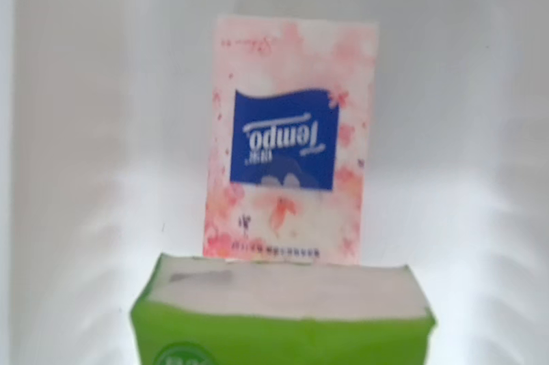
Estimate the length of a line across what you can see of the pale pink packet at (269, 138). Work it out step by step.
Actual size ≈ 4.9 cm
Opposite edges: (211, 135), (366, 144)
Size in the image = √((366 - 211)² + (144 - 135)²) = 155 px
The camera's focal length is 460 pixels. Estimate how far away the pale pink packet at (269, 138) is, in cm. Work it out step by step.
Depth = focal length · actual size / size in the image = 460 · 4.9 / 155 = 14.5 cm
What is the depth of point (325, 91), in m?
0.142
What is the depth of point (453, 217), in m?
0.175
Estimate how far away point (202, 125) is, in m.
0.173
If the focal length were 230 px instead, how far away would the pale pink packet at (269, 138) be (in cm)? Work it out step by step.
Depth = focal length · actual size / size in the image = 230 · 4.9 / 155 = 7.3 cm
